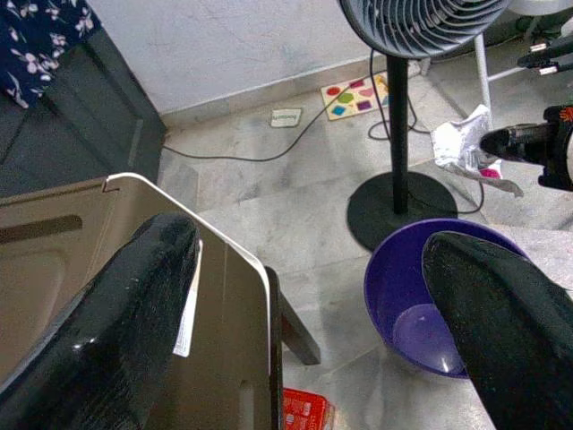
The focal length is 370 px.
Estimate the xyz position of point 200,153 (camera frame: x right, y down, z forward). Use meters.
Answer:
(-0.308, -0.214, 1.276)

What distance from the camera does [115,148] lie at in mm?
1045

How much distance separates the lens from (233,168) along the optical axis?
120.3cm

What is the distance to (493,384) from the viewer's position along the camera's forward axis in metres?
0.072

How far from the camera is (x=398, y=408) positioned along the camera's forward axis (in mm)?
736

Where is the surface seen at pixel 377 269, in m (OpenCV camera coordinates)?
(0.156, 0.096, 0.638)

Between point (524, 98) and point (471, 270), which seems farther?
point (524, 98)

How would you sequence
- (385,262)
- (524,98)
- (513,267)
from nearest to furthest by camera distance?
1. (513,267)
2. (385,262)
3. (524,98)

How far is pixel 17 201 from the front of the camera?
284 mm

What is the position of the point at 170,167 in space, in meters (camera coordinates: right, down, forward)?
(-0.414, -0.163, 1.272)

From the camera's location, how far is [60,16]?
2.743 feet

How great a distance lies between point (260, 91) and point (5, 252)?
3.783 feet

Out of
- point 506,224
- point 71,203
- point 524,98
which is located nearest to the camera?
point 71,203

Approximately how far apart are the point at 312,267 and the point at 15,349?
2.489 feet

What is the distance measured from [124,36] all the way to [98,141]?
0.401 m

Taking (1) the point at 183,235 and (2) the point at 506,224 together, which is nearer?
(1) the point at 183,235

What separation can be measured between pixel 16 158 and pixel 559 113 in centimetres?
86.8

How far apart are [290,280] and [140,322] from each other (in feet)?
2.901

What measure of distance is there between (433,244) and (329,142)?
1101mm

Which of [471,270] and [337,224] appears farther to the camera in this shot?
[337,224]

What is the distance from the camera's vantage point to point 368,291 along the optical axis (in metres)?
0.602

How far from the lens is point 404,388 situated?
2.469 ft

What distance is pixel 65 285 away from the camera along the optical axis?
0.233 m
